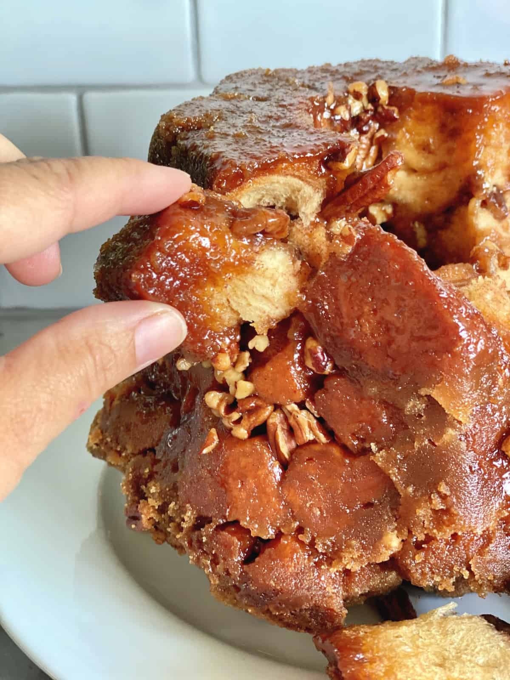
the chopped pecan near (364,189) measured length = 2.9 cm
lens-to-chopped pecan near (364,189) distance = 29.7 cm
